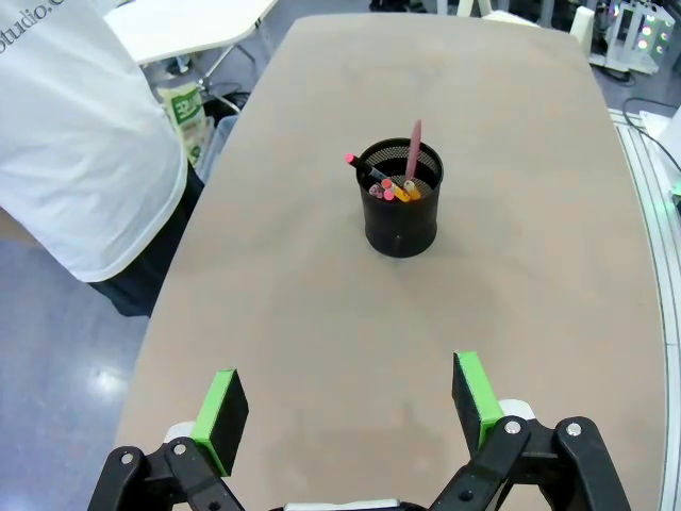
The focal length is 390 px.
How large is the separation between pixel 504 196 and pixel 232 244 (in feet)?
1.116

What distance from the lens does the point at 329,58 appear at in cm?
62.6

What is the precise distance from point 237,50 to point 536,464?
9.255ft

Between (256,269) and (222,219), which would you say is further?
(222,219)

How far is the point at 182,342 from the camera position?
0.412 meters

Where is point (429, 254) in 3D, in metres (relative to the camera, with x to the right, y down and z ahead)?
(0.094, -0.011, 0.419)

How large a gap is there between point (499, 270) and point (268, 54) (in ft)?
3.225

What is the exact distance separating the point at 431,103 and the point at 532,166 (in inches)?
7.03

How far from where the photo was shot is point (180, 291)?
0.445 m

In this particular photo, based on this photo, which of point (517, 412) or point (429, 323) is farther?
point (429, 323)

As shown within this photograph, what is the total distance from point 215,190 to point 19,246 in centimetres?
243.7

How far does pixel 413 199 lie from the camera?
1.101 feet

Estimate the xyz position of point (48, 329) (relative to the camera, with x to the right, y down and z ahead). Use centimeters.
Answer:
(-155.6, 33.9, 158.9)

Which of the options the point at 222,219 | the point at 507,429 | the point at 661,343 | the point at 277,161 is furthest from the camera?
the point at 277,161

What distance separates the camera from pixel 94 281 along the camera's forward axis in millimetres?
522

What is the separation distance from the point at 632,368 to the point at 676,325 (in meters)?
0.255

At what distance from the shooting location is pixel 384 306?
1.309ft

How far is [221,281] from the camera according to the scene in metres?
0.442

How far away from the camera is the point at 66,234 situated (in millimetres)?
446

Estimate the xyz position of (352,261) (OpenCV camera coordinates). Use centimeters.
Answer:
(0.9, -0.4, 42.9)

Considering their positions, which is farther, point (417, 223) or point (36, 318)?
point (36, 318)

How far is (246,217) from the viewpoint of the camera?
0.480m

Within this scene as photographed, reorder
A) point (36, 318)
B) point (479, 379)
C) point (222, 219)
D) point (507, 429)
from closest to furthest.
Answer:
point (507, 429)
point (479, 379)
point (222, 219)
point (36, 318)
